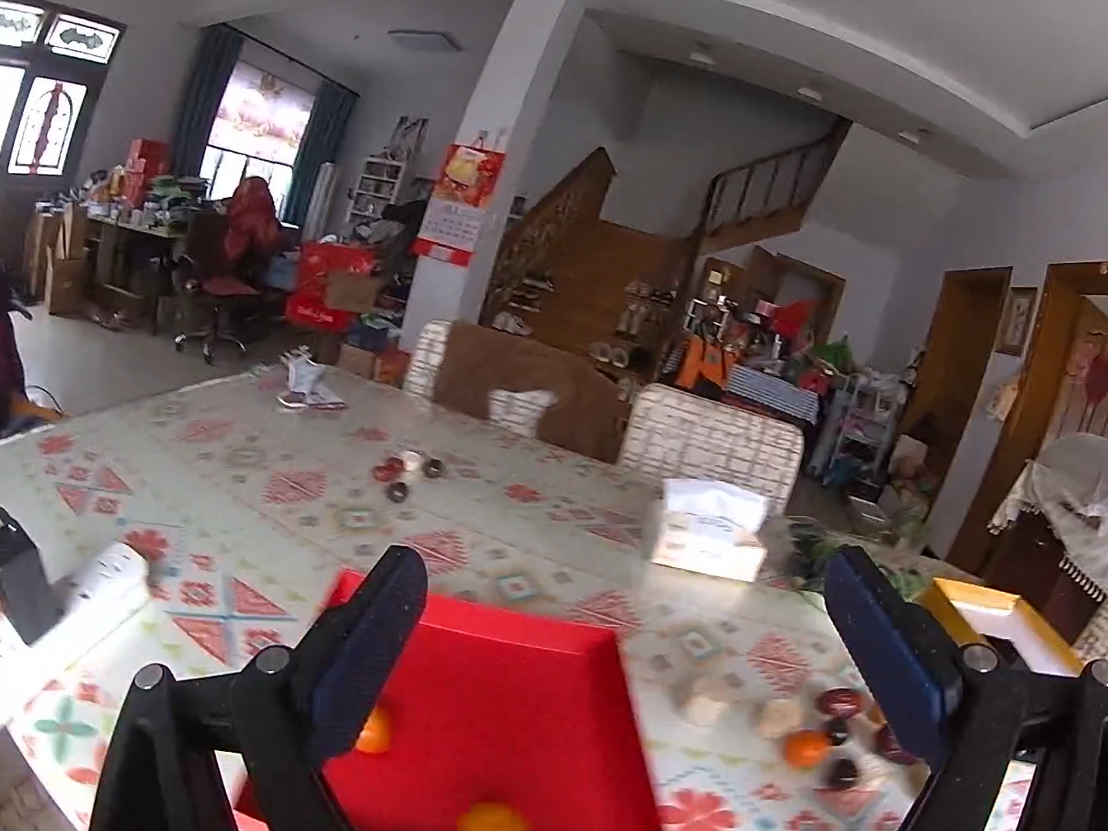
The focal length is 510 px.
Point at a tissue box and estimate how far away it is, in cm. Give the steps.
Position in the image: (680, 540)
Endpoints: (697, 571), (712, 517)
Apparent span = √((712 - 697)² + (571 - 517)²) = 56 px
Actual span ≈ 7.0 cm
Depth = focal length × actual span / apparent span = 510 × 7.0 / 56 = 63.8 cm
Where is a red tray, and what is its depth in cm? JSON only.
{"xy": [506, 707], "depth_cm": 31.4}
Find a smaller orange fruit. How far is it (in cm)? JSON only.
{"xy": [373, 741], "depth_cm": 22.7}
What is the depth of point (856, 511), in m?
3.402
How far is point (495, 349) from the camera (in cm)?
109.4
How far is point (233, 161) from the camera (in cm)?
403.5
